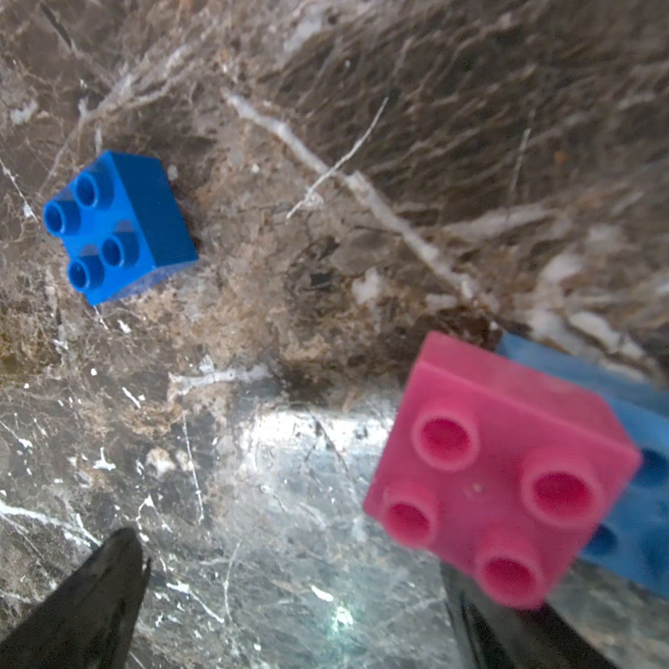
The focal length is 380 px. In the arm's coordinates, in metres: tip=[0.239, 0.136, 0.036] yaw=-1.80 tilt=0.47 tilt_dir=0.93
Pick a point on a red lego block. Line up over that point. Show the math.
Red lego block: pixel (510, 461)
Going straight down, the gripper lands at: (331, 478)
Gap right in the picture ≈ 0.041 m
Gap up in the picture ≈ 0.043 m
Picture right, in the arm's axes = (cos(yaw), sin(yaw)) = (cos(-1.80), sin(-1.80)) = (-0.227, -0.974)
Picture up, in the arm's axes = (-sin(yaw), cos(yaw)) = (0.974, -0.227)
Move = gap right * picture right + gap up * picture up = 0.041 * (-0.227, -0.974) + 0.043 * (0.974, -0.227) = (0.033, -0.050) m
Goal = tip + move = (0.239, 0.136) + (0.033, -0.050) = (0.272, 0.086) m
Length of the move = sqrt(0.033^2 + (-0.050)^2) = 0.060 m
Lined up already (within 0.02 m)? 0.060 >= 0.02, so no
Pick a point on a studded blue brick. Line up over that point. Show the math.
Studded blue brick: pixel (116, 221)
Going straight down, the gripper lands at: (331, 478)
Gap right in the picture ≈ -0.058 m
Gap up in the picture ≈ 0.074 m
Picture right, in the arm's axes = (cos(yaw), sin(yaw)) = (cos(-1.80), sin(-1.80)) = (-0.227, -0.974)
Picture up, in the arm's axes = (-sin(yaw), cos(yaw)) = (0.974, -0.227)
Move = gap right * picture right + gap up * picture up = -0.058 * (-0.227, -0.974) + 0.074 * (0.974, -0.227) = (0.085, 0.040) m
Goal = tip + move = (0.239, 0.136) + (0.085, 0.040) = (0.324, 0.176) m
Length of the move = sqrt(0.085^2 + 0.040^2) = 0.094 m
Lined up already (within 0.02 m)? 0.094 >= 0.02, so no
